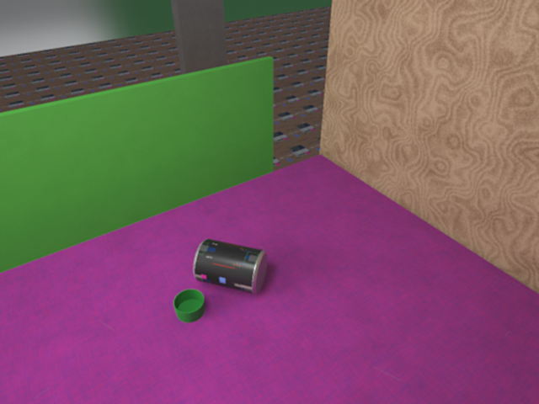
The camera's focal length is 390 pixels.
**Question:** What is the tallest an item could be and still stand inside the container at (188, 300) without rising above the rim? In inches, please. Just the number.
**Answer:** 0.9

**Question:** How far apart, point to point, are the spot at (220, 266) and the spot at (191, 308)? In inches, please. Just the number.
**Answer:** 3.3

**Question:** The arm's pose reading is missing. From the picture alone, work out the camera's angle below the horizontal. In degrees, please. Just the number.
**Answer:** 37

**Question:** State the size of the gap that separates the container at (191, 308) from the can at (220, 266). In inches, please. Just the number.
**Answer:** 0.8

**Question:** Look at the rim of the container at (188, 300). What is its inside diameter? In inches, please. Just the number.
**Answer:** 1.8

